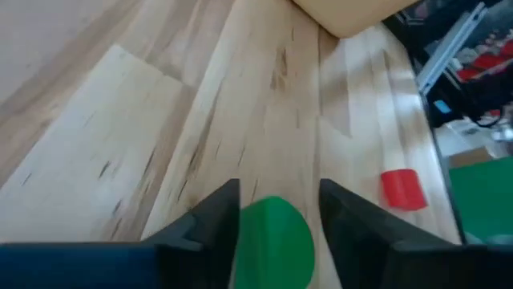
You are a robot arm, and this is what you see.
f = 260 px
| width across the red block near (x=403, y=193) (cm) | 3.1 |
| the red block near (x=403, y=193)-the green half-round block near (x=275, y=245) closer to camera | green half-round block |
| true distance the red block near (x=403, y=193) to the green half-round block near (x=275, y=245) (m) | 0.159 |
